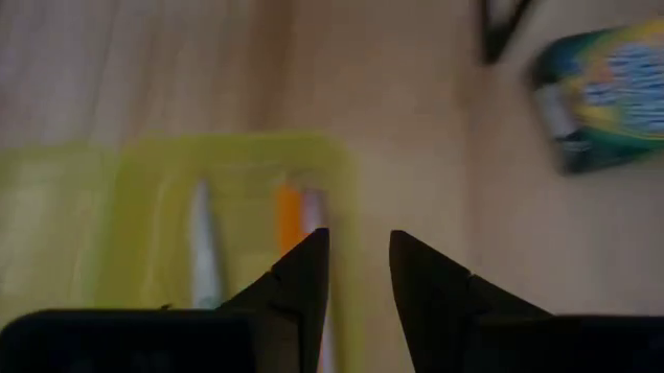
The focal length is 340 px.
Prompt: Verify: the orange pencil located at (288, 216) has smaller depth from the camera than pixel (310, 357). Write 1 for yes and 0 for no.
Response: 0

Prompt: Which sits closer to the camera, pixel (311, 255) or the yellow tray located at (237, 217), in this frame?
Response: Pixel (311, 255).

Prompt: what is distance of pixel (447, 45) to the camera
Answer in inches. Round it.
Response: 8 in.

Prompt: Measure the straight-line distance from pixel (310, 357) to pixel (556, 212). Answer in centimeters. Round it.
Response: 17 cm.

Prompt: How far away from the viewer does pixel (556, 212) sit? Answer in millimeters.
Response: 182 mm.

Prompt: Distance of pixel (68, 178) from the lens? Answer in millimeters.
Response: 212 mm.

